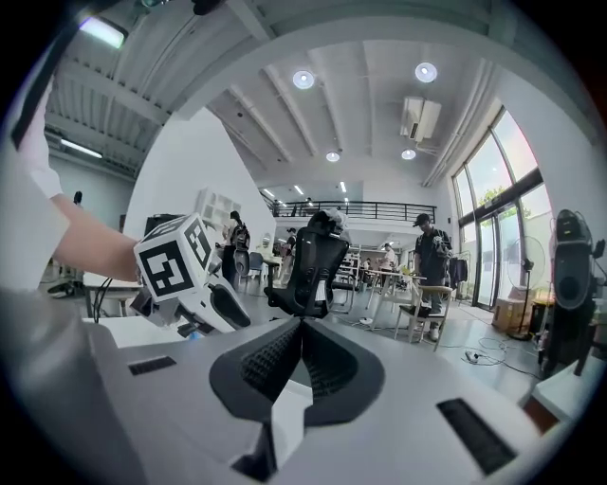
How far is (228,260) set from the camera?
7.684 ft

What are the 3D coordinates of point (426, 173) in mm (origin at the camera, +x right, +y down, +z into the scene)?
(5669, -3374, 4953)

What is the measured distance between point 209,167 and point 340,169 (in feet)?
19.284

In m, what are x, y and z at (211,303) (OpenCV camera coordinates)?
(-0.128, 0.079, 0.171)

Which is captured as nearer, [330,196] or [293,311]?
[293,311]

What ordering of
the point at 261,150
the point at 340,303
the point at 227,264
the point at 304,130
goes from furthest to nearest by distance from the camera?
the point at 261,150
the point at 304,130
the point at 340,303
the point at 227,264

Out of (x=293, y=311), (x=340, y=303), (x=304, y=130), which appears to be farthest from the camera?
(x=304, y=130)

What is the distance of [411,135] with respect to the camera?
304.1 cm

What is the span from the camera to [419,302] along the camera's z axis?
40.16 inches

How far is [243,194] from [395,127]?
19.563 ft

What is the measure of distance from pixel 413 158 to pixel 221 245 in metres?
8.065

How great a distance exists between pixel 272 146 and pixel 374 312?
776.9cm

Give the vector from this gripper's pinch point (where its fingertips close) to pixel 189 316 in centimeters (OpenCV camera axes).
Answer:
(-13.4, 3.3, 3.1)

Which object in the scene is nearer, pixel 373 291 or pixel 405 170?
pixel 373 291

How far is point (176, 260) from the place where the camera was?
0.116 metres

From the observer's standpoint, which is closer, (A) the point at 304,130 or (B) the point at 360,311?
(B) the point at 360,311

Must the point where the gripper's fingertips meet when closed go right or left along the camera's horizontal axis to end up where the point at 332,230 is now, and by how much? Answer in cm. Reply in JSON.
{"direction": "right", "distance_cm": 22.2}

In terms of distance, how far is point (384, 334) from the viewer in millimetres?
1460

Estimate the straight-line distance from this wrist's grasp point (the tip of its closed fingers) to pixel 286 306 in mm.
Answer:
1040

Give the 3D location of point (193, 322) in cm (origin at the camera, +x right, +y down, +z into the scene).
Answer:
(-14.1, 9.8, 14.5)

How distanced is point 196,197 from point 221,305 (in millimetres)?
3138

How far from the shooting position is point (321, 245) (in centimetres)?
108.2

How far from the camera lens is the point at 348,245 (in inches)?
48.73

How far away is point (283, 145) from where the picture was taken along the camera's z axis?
6.231 metres

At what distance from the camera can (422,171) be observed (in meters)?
5.018

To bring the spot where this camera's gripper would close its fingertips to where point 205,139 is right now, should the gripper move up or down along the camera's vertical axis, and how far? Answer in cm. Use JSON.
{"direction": "up", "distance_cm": 230.8}

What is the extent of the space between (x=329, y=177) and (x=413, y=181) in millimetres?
3965
